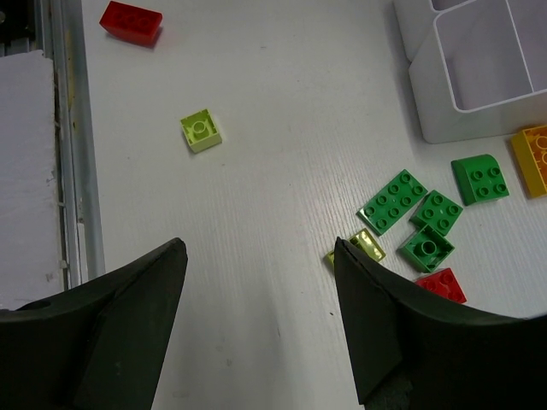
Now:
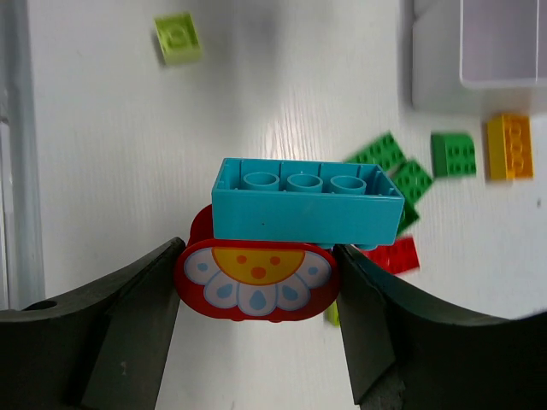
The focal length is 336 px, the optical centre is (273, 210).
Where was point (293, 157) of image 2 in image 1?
[315, 210]
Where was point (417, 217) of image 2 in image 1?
[450, 247]
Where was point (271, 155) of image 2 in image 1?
[294, 211]
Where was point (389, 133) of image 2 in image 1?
[404, 171]
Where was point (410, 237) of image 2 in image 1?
[447, 269]
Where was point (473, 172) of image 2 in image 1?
[507, 193]
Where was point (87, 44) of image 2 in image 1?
[135, 150]
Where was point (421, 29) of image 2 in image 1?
[416, 72]
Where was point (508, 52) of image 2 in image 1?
[502, 73]
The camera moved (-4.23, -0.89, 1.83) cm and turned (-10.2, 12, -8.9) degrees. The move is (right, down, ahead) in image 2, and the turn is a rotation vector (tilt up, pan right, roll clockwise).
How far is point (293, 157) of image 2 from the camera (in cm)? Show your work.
Match in image 1: (315, 210)
Lens distortion: small
With the camera's turn undone = (315, 210) rotated by (10.2, -12, 8.9) degrees = (249, 151)
Disparity in x = 249 - 293 = -44 px
Pixels from centre = 249 - 273 = -24 px
Depth = (focal length * move right - pixels from centre * move ahead) / disparity = (336 * (-4.23) - (-24) * 1.83) / (-44) = (-1421.28 - (-43.92)) / (-44) = -1377.36 / (-44) = 31.3 cm
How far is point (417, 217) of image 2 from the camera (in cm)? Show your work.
Match in image 1: (450, 247)
Lens distortion: small
With the camera's turn undone = (450, 247) rotated by (10.2, -12, 8.9) degrees = (364, 206)
Disparity in x = 364 - 417 = -53 px
Pixels from centre = 364 - 273 = 91 px
Depth = (focal length * move right - pixels from centre * move ahead) / disparity = (336 * (-4.23) - 91 * 1.83) / (-53) = (-1421.28 - 166.53) / (-53) = -1587.81 / (-53) = 30.0 cm
